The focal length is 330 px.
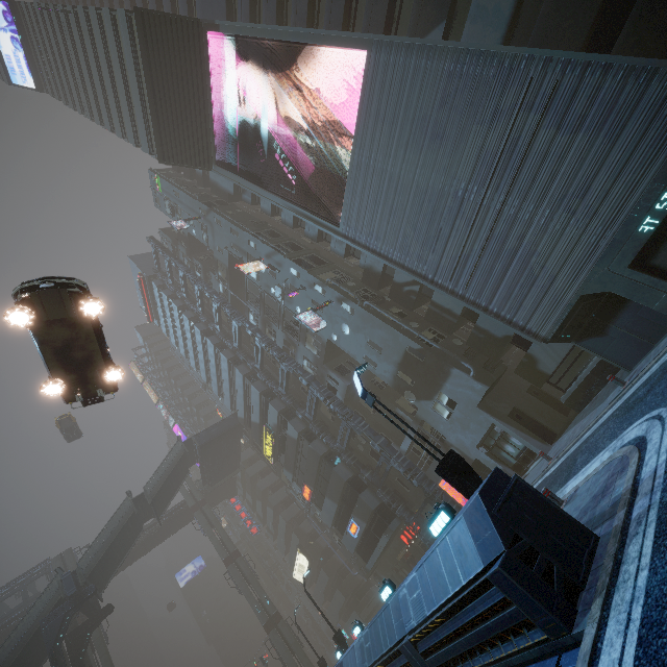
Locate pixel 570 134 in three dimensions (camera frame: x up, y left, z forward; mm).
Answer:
(6614, -7898, 11109)

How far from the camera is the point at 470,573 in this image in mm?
6359

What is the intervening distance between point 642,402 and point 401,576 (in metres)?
32.2

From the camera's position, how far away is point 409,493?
87.6ft

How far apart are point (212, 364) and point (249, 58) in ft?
127

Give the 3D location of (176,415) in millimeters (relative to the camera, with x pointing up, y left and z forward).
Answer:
(-16053, 30776, 65438)

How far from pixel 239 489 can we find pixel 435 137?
205ft

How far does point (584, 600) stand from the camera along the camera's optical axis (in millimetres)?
5309

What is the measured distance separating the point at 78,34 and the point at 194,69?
16.7 meters

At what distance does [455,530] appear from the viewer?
6.89 meters

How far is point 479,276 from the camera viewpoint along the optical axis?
14945 mm

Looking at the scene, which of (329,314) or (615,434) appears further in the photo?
(329,314)

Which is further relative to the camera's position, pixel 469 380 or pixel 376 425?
pixel 376 425

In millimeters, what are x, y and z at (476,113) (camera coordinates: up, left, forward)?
(8458, -5499, 12797)

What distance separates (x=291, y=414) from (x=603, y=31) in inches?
1217

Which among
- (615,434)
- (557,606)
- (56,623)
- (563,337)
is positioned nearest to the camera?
(557,606)

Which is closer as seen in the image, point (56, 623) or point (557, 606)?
point (557, 606)

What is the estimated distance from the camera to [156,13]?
21.8 metres

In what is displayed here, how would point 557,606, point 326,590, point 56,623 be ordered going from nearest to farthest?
point 557,606
point 56,623
point 326,590

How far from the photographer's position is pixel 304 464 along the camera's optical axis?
107ft

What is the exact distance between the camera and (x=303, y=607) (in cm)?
6838

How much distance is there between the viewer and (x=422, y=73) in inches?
538

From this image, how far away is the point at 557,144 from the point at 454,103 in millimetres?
4265
